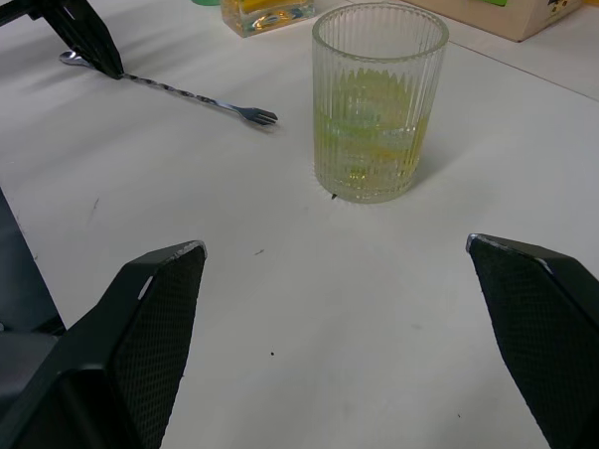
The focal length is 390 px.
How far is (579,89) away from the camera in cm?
31.1

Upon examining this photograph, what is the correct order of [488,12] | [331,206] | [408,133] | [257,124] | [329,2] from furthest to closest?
[329,2], [488,12], [257,124], [331,206], [408,133]

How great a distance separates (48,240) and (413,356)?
0.21 metres

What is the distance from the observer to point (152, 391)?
2.71 inches

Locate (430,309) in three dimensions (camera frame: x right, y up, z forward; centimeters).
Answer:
(6.4, -4.2, 19.1)

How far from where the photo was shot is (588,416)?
0.06m

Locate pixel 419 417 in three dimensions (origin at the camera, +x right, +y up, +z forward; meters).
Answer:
(0.050, -0.080, 0.160)

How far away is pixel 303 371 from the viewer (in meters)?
0.17

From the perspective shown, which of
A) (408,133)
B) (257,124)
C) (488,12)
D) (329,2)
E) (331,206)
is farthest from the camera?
(329,2)

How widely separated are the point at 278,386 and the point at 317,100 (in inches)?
5.74

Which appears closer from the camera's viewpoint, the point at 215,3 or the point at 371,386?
the point at 371,386

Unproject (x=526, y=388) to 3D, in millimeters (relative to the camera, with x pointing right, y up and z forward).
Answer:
(47, -34, 80)

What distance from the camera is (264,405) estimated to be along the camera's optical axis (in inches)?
6.49

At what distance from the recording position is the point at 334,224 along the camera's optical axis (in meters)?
0.23

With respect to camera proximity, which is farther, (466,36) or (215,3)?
(215,3)

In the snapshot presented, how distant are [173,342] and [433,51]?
0.540 ft

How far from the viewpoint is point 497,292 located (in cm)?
9.3

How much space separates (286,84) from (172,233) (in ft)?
0.56

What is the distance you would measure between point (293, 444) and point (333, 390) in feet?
0.09

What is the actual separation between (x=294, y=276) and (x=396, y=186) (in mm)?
83

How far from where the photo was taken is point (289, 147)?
0.901 feet

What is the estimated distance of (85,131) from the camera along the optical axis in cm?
29.3

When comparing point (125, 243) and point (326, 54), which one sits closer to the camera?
point (326, 54)
